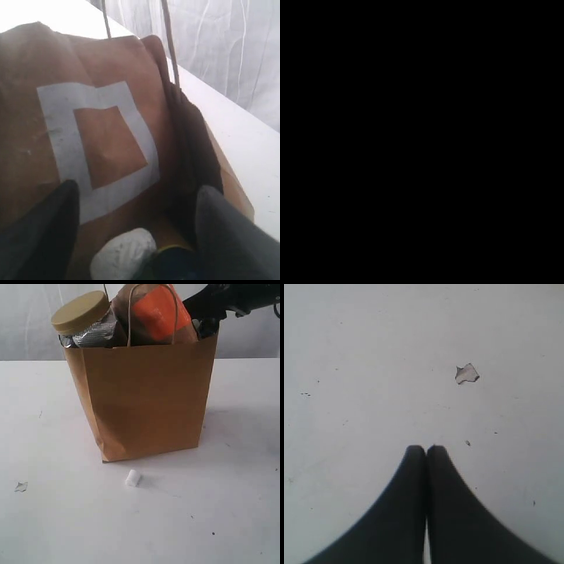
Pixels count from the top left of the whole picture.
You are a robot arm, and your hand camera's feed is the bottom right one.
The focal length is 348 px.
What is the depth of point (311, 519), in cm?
23.1
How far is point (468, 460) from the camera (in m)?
0.249
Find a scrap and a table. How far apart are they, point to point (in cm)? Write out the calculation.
Scrap: pixel (466, 372), depth ≈ 30.6 cm
Table: pixel (338, 330), depth ≈ 35.9 cm
Gap in the image plane ≈ 13.3 cm
Depth gap = 35.9 - 30.6 = 5.3 cm
Distance = √(gap in the image plane² + depth gap²) = √(13.3² + 5.3²) = 14.3 cm
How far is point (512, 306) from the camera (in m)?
0.362
